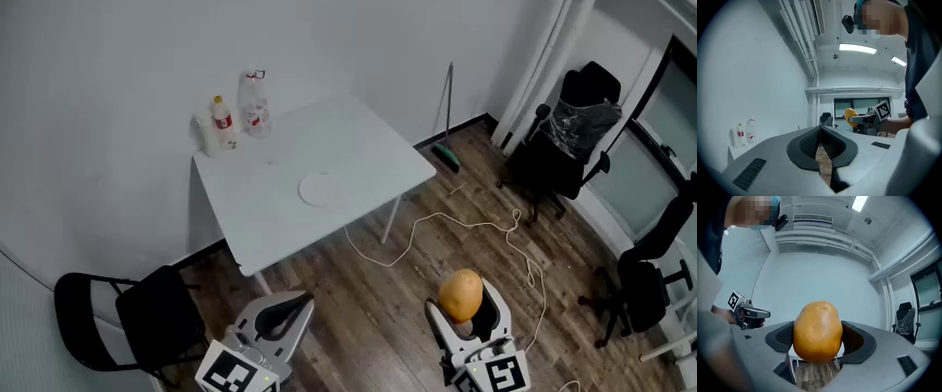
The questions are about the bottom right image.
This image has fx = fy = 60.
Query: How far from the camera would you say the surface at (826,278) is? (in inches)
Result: 50.8
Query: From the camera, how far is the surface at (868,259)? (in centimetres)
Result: 142.1
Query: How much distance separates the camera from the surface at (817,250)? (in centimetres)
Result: 150.2
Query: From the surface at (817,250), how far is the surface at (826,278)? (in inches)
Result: 38.6
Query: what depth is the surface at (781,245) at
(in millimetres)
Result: 1371
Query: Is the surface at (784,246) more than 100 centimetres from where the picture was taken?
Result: Yes.
